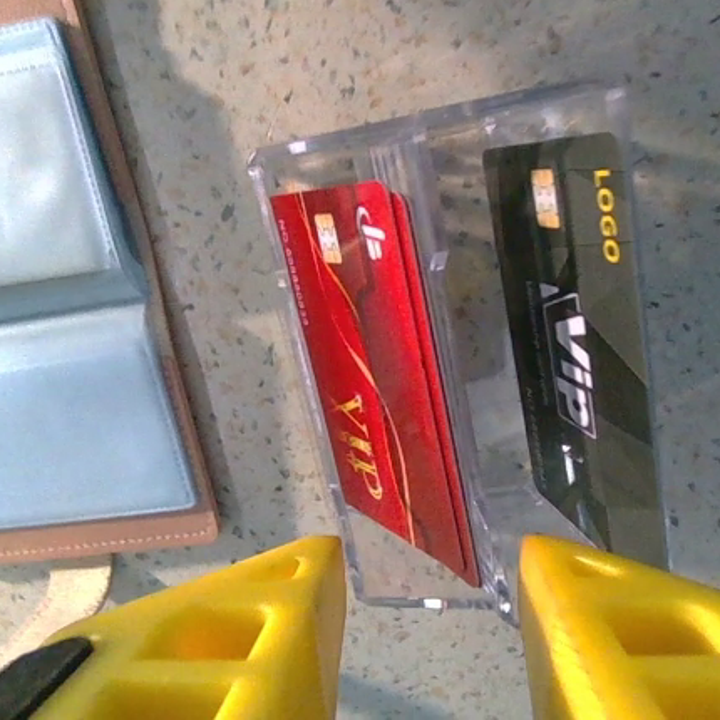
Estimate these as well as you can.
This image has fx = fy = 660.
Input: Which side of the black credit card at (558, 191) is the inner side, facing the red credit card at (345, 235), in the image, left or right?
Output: left
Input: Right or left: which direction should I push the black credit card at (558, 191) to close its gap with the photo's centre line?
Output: left
